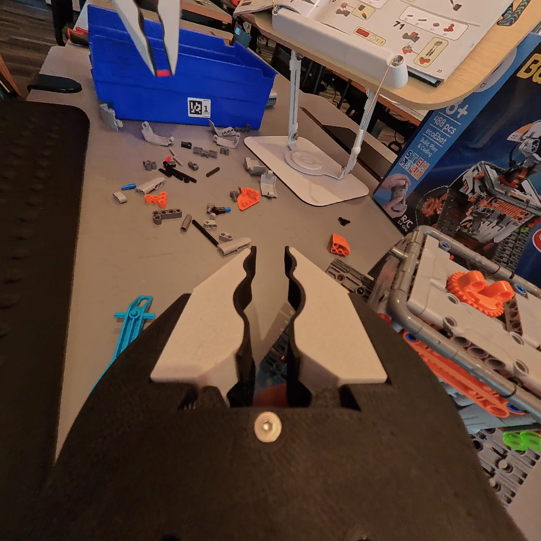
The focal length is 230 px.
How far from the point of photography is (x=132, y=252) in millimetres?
226

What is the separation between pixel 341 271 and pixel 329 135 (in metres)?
0.554

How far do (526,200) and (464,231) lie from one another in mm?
59

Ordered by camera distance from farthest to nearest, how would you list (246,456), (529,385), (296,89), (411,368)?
(296,89) → (529,385) → (411,368) → (246,456)

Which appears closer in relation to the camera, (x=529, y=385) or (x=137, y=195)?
(x=529, y=385)

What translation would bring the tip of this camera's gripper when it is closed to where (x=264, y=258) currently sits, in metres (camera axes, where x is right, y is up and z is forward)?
(-0.008, -0.001, 0.111)

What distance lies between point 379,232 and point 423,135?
14.6 centimetres

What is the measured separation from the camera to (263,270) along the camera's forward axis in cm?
25.1

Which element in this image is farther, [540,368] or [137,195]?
[137,195]

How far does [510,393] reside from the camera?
0.302 ft

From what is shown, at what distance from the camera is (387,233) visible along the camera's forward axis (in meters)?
0.357

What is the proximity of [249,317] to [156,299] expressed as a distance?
8.5 cm

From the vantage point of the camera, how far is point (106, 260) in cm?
21.3

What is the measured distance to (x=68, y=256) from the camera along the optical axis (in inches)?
7.79

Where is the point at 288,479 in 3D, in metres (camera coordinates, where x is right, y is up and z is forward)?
(0.003, -0.039, 0.042)

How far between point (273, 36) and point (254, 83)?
86 mm

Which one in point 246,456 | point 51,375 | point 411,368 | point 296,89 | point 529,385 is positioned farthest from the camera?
point 296,89

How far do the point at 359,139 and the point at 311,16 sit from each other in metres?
0.160

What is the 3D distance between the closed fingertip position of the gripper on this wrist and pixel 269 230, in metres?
0.149

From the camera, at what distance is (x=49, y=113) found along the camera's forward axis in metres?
0.305

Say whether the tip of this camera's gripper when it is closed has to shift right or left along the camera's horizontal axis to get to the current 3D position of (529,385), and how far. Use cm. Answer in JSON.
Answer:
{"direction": "right", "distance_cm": 11.0}

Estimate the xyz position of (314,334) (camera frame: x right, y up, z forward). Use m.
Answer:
(0.015, -0.021, 0.076)

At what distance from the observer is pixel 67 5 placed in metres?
1.409

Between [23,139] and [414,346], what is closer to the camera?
[414,346]

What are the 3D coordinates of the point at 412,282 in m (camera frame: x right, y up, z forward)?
(0.075, -0.006, 0.120)

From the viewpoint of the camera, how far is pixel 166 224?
0.851 feet

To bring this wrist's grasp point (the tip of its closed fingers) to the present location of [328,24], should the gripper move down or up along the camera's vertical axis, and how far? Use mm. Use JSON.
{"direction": "up", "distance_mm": 284}
